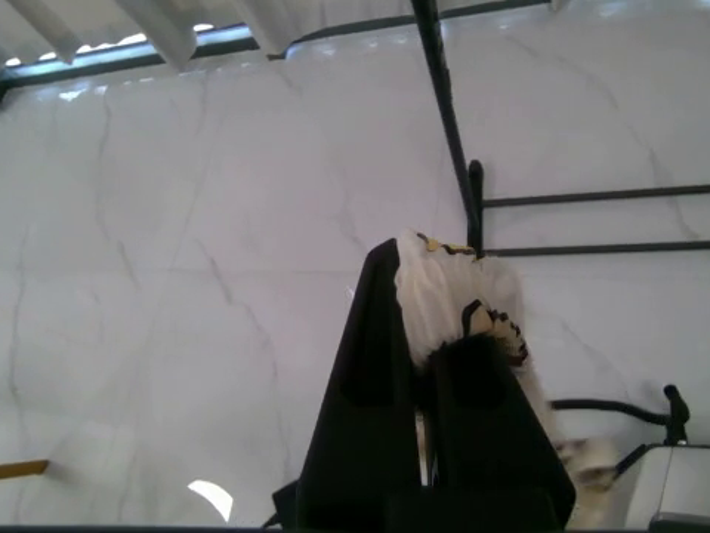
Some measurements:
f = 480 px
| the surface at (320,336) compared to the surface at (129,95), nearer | The surface at (320,336). |
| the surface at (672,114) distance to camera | 1.2 m. |
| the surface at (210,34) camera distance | 1.8 m. |
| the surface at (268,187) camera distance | 1.5 m. |
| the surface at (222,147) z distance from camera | 1.6 m. |
